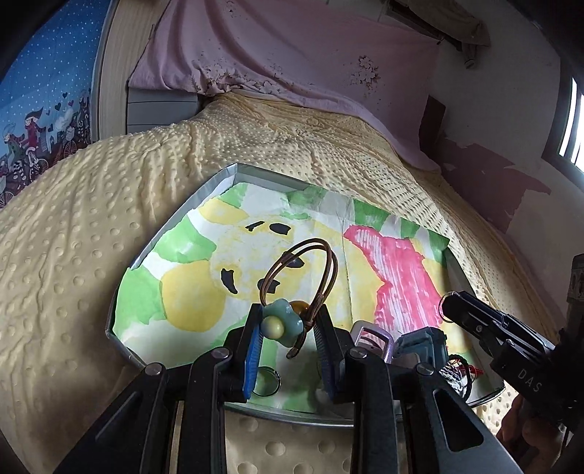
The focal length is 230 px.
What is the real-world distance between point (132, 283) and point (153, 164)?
8.45 inches

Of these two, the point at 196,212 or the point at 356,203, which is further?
the point at 356,203

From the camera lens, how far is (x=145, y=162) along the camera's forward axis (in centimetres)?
24.4

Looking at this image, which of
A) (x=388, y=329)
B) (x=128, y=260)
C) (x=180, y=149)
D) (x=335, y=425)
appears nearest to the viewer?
(x=335, y=425)

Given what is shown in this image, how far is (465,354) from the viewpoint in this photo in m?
0.181

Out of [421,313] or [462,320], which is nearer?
[462,320]

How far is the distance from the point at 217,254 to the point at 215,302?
0.158ft

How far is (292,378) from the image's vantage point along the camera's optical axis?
0.130 meters

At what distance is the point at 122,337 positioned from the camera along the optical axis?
8.9 cm

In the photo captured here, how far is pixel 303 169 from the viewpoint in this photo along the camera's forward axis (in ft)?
1.310

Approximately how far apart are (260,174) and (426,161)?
1234 mm

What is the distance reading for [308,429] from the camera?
0.338ft

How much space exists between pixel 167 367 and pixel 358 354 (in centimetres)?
11.1

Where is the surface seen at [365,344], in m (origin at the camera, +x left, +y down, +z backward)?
(-0.051, 0.060, -0.135)

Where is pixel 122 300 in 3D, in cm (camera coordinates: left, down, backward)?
(9.2, 2.6, -9.9)

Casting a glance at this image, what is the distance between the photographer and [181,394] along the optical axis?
0.064 metres

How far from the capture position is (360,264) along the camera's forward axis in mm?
242

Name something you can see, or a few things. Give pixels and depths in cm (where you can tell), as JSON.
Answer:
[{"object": "brown cord bracelet", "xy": [310, 270]}, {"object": "grey buckle", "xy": [372, 341], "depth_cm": 13.7}, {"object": "tray", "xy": [175, 219], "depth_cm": 16.8}, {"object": "pale green flower bead", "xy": [282, 325], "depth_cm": 10.4}, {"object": "pink cloth", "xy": [277, 55]}, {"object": "yellow dotted blanket", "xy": [73, 255]}]
